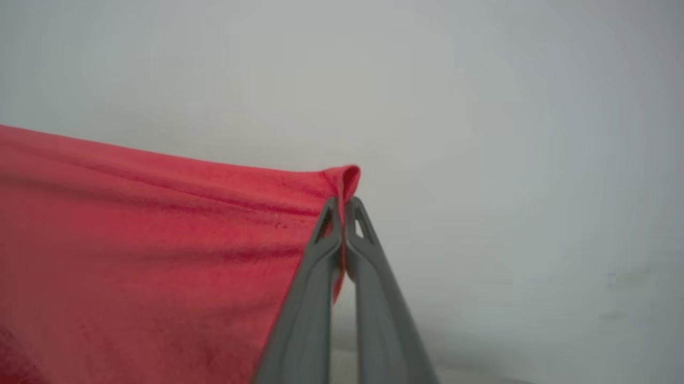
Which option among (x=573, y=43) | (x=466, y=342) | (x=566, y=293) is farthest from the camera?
(x=466, y=342)

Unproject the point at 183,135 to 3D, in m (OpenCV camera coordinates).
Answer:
(-0.226, -0.077, 0.370)

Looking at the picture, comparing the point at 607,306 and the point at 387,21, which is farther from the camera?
the point at 607,306

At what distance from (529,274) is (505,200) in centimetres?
14.9

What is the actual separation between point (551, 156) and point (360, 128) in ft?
0.793

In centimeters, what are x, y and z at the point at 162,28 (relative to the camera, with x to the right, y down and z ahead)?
(-22.6, -20.3, 32.0)

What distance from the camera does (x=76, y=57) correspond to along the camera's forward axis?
1.115 feet

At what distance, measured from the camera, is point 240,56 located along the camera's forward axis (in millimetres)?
319

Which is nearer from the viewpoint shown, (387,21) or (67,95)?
(387,21)

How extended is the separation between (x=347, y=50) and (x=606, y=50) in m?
0.291

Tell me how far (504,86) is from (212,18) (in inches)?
14.14

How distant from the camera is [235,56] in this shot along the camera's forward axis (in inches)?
12.57

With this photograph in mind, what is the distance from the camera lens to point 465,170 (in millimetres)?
341

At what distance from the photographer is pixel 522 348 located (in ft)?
1.567

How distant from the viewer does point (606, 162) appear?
0.314 m

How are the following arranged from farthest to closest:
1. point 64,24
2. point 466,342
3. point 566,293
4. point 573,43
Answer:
point 466,342, point 566,293, point 64,24, point 573,43

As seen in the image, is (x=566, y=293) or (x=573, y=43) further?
(x=566, y=293)

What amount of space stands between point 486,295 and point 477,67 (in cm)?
35.6

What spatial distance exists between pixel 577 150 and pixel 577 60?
108 millimetres

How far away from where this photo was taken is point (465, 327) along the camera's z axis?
0.469 m

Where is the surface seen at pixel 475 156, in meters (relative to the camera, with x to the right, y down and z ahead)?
(0.172, -0.042, 0.332)

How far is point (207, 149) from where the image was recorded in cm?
37.4

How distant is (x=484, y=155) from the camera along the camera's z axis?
33.0cm
